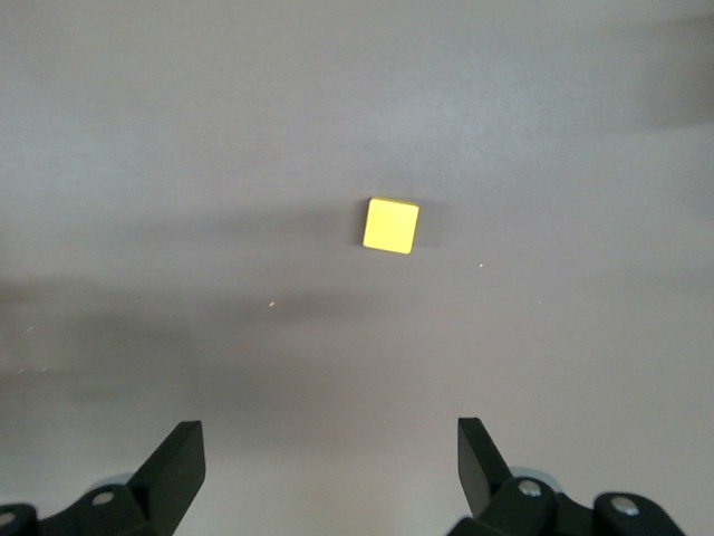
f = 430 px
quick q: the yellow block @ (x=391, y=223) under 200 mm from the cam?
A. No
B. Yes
A. No
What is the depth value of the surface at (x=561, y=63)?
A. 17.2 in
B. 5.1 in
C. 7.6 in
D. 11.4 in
A. 17.2 in
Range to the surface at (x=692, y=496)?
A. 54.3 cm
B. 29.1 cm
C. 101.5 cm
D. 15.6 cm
A. 54.3 cm
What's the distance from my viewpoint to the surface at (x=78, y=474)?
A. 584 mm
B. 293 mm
A. 584 mm
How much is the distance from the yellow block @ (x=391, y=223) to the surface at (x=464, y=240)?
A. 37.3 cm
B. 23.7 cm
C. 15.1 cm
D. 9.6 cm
D. 9.6 cm
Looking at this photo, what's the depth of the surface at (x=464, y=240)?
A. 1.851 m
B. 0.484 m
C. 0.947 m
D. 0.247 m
B. 0.484 m
